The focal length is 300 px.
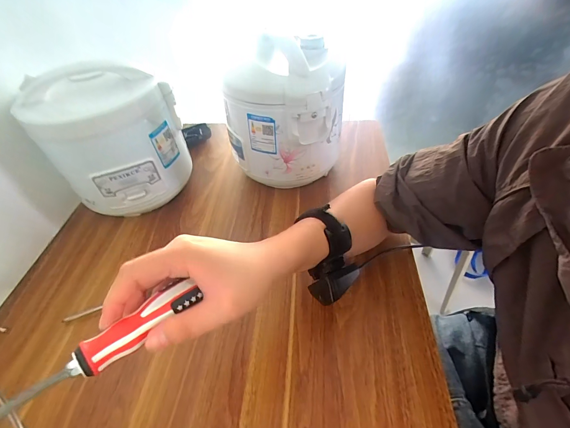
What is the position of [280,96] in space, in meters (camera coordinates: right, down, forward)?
(-0.006, -0.163, 0.416)

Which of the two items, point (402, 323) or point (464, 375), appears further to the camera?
point (464, 375)

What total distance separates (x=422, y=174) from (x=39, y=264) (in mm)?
601

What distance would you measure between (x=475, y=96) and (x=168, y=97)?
143.1cm

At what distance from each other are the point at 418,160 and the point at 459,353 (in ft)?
1.044

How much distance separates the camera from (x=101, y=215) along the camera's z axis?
536mm

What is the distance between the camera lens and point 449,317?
550mm

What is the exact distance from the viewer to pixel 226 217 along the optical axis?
539 millimetres

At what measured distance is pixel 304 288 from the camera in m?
0.421

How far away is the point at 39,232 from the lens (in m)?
0.502

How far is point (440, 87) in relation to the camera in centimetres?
130.2

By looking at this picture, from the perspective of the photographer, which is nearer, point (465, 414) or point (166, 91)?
point (465, 414)

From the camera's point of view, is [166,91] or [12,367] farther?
[166,91]

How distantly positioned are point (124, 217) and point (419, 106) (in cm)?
132.7

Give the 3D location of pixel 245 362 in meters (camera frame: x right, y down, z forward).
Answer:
(-0.047, 0.179, 0.360)

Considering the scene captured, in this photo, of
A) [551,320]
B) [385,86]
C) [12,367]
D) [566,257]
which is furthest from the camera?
[385,86]

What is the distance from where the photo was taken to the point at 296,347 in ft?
1.200

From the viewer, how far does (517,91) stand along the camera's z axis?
53.21 inches

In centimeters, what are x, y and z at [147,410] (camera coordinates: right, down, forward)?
(-15.2, 21.7, 33.1)

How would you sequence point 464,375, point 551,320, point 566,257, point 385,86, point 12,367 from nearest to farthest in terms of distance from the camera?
point 566,257 < point 551,320 < point 12,367 < point 464,375 < point 385,86

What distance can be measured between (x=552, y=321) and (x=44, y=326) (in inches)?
22.72

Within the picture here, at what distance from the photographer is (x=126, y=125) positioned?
0.424 m

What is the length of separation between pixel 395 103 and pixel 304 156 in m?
1.004
